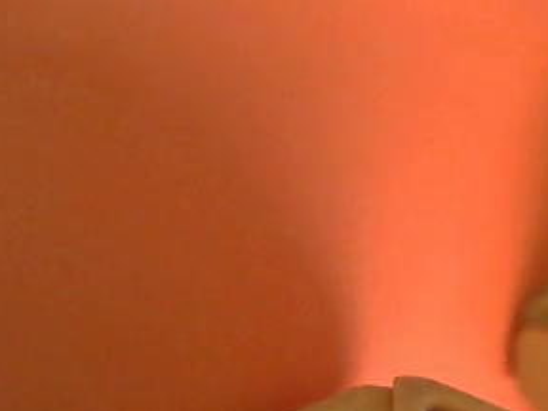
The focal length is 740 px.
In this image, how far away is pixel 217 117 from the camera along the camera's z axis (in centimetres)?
7.4

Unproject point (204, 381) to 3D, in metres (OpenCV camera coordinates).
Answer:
(-0.007, 0.019, 0.087)

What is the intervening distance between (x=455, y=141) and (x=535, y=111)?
1.8cm

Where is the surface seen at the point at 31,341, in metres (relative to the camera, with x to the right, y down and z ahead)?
(-0.022, 0.012, 0.072)

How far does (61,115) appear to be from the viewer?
0.065 metres

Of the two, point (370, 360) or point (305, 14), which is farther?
point (370, 360)

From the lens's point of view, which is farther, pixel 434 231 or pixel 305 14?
pixel 434 231

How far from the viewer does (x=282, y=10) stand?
0.240 ft

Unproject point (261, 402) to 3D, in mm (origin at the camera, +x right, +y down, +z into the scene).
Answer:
(-1, 24, 94)

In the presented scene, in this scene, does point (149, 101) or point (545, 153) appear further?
point (545, 153)

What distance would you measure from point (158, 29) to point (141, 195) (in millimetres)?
16

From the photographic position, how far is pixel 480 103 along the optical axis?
3.82 inches

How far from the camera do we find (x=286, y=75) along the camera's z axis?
76 mm

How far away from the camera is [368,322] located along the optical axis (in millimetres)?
100

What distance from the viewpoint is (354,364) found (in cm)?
10.2

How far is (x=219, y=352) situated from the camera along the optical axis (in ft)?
0.283

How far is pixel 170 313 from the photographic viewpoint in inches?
3.15

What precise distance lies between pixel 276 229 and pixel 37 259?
0.026 m
